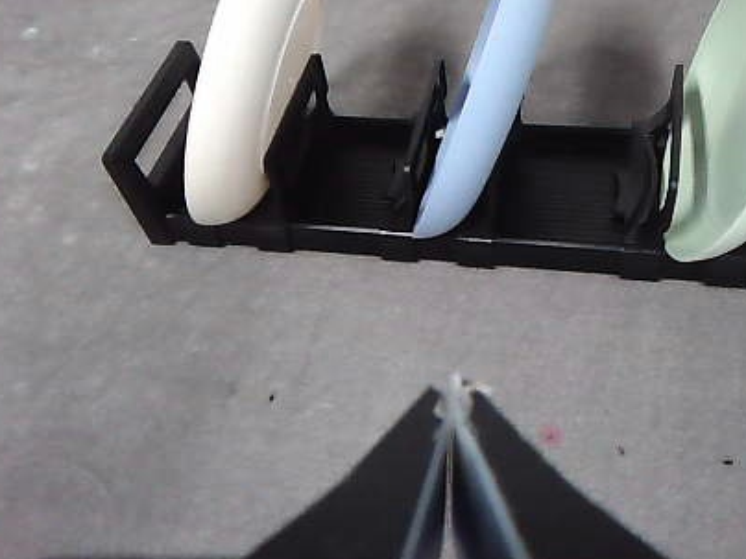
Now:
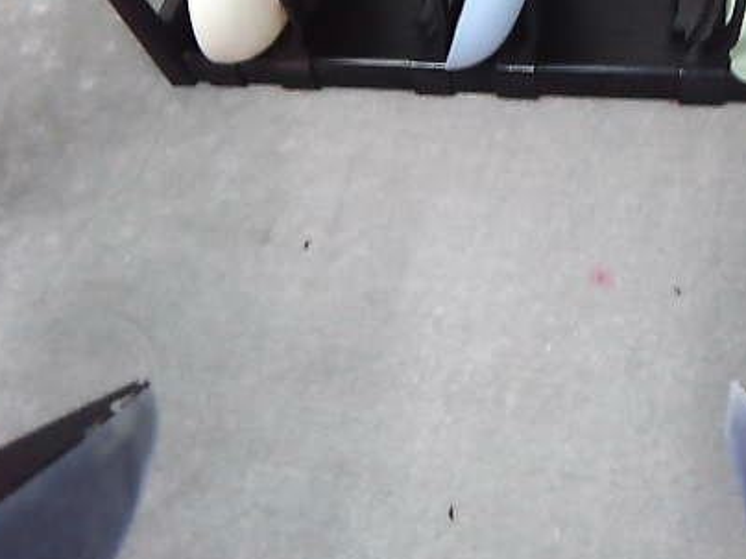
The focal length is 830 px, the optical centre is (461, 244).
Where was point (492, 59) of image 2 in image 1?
[454, 232]
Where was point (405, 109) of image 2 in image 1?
[371, 273]
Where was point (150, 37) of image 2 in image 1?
[137, 199]
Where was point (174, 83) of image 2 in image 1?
[154, 242]
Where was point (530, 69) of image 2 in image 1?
[488, 242]
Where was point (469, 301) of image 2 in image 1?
hidden
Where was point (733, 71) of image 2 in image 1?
[667, 251]
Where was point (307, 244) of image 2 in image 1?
[272, 398]
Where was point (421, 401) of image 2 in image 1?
hidden
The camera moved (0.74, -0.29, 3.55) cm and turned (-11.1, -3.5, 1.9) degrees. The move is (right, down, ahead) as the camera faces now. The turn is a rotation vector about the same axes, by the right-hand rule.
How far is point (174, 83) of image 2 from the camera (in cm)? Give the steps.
Match in image 1: (154, 242)
Lens distortion: small
Without the rotation = (154, 242) rotated by (11.1, 3.5, -1.9) degrees = (203, 90)
Parallax in x = 203 - 174 = 29 px
Pixels from centre = 203 - 461 = -258 px
Depth = (focal length * move right - pixels from centre * move ahead) / parallax = (830 * 0.74 - (-258) * 3.55) / 29 = (614.2 - (-915.9)) / 29 = 1530.1 / 29 = 52.8 cm
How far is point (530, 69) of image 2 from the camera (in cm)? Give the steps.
Match in image 1: (488, 242)
Lens distortion: small
Without the rotation = (488, 242) rotated by (11.1, 3.5, -1.9) degrees = (537, 77)
Parallax in y = 77 - 69 = 8 px, too small to triangulate
Depth ≈ 45.2 cm
